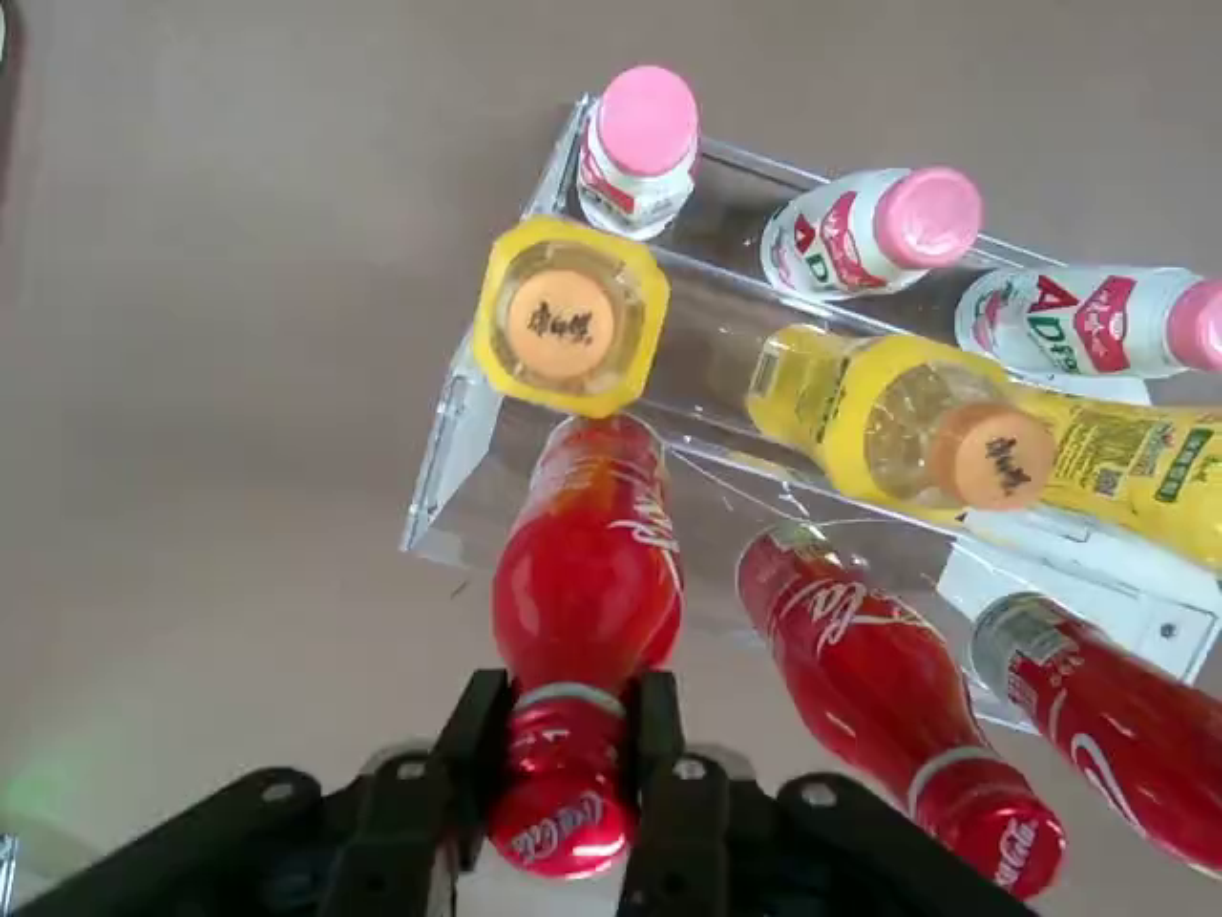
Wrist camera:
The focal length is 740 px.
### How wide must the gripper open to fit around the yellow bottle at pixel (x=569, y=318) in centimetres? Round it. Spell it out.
Six centimetres

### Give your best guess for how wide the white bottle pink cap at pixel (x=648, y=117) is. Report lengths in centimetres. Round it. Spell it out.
Four centimetres

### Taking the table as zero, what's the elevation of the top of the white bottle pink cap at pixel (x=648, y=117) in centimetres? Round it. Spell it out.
Twenty centimetres

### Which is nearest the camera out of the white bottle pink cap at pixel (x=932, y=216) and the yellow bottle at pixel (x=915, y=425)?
The yellow bottle

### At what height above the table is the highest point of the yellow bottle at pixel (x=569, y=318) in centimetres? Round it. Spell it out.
Thirty-one centimetres

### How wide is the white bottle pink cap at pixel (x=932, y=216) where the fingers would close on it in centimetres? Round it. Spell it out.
Four centimetres

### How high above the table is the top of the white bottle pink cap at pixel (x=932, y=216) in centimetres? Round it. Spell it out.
Twenty centimetres

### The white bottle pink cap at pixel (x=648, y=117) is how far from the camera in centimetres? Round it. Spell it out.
Twenty-nine centimetres

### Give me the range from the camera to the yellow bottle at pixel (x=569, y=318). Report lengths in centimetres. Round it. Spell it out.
Nineteen centimetres

